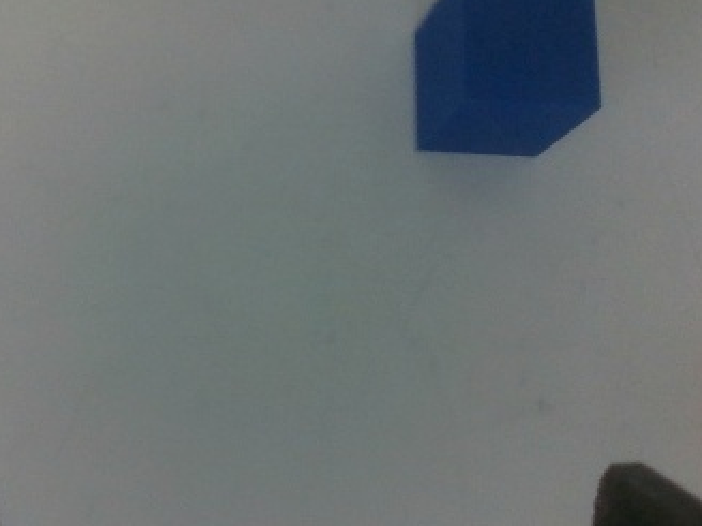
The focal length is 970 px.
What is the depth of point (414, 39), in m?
0.388
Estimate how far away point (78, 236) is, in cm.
34.8
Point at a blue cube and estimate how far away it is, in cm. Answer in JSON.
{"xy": [504, 58], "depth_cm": 33.6}
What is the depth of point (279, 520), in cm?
34.1
